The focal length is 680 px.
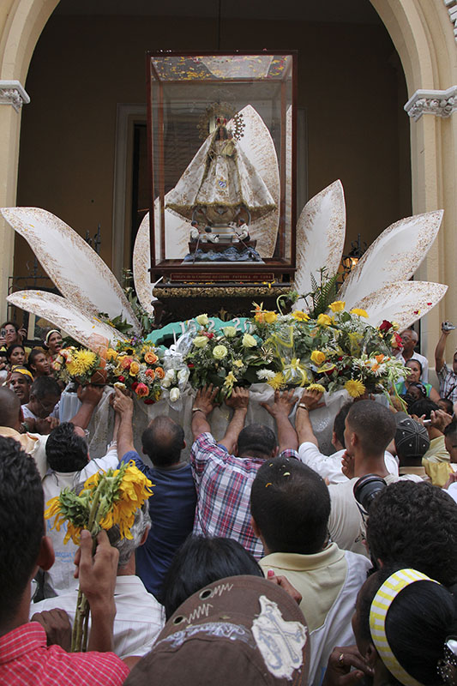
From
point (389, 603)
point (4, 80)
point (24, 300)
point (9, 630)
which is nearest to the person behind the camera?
point (9, 630)

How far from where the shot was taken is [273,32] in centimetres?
1166

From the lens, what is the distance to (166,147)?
6250 mm

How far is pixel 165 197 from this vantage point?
20.4 ft

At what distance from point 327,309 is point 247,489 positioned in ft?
9.32

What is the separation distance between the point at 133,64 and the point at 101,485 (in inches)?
438

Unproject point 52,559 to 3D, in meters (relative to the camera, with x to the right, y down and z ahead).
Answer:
(-0.34, 0.42, 1.32)

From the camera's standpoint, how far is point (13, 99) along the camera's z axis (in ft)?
25.3

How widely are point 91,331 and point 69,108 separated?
8479 mm

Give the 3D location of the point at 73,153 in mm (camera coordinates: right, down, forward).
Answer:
(-2652, -3231, 11539)

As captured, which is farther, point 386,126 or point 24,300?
point 386,126

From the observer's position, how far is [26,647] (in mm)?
1159

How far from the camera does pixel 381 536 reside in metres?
1.86

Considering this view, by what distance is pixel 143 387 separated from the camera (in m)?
3.88

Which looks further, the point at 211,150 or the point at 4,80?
the point at 4,80

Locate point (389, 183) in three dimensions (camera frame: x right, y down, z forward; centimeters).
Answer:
(280, -276, 1172)

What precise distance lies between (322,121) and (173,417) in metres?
8.94

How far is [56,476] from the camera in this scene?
2.68 metres

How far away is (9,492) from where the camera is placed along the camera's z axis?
120 cm

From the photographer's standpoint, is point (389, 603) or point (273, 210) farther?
point (273, 210)

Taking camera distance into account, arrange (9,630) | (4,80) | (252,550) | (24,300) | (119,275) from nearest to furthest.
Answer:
(9,630)
(252,550)
(24,300)
(4,80)
(119,275)

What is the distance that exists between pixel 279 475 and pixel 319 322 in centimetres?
240

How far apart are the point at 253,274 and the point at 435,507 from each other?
389cm
